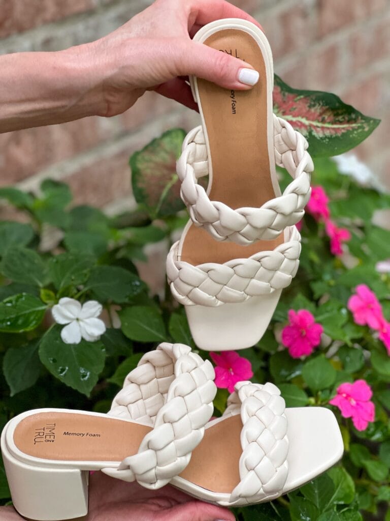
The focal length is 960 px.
the square toe sandal at [236, 201] span across - 9.0 centimeters
longest side of the square toe sandal at [236, 201] - 23.8 centimeters
